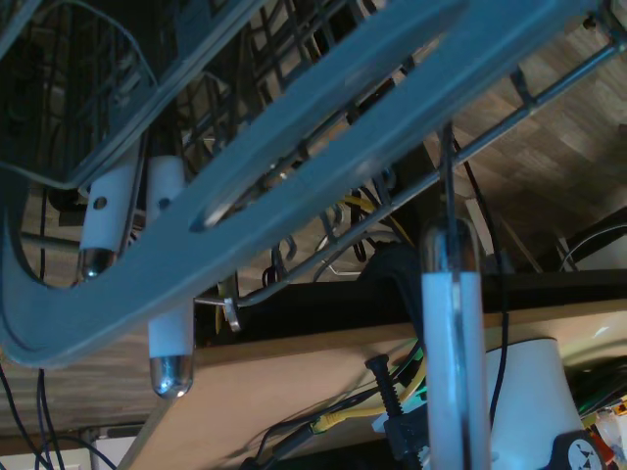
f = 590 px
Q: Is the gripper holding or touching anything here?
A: I can't tell, since no part in view is clearly a gripper finger with something in its grasp.
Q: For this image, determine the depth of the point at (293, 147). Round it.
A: 10 centimeters or so.
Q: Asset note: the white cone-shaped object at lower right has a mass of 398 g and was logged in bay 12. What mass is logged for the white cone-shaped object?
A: 398 g
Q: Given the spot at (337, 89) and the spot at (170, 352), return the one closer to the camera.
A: The spot at (337, 89), I think.
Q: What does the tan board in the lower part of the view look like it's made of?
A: It looks like wood or a wood-based panel.
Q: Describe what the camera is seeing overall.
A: A blue-grey plastic frame with a long slot crosses the upper part of the view, with wire mesh or rack bars behind it. Below are white cylindrical parts with shiny rounded ends, a light wood-toned board, and a clutter of black and yellow cables. The floor behind has a wood-plank look.
